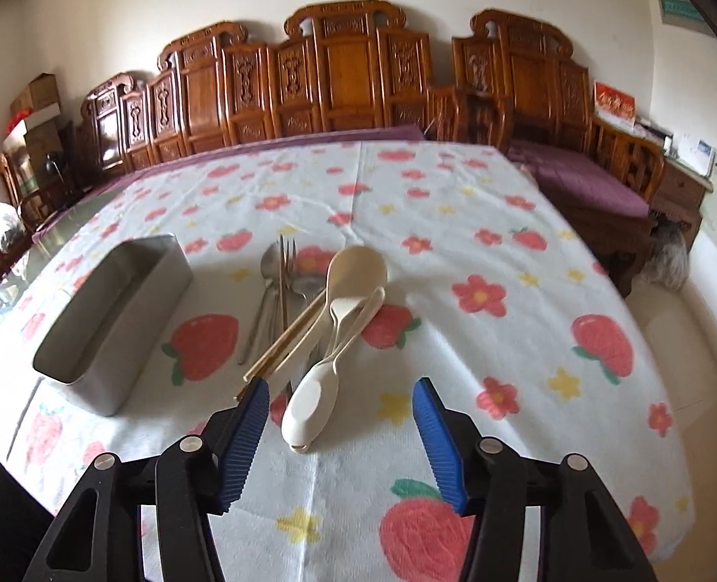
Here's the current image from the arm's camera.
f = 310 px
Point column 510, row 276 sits 12 inches from the camera.
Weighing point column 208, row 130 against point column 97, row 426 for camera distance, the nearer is point column 97, row 426.
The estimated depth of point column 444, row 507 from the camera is 6 inches.
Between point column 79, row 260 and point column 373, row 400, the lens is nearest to point column 373, row 400.
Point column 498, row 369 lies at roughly 9 inches from the camera.
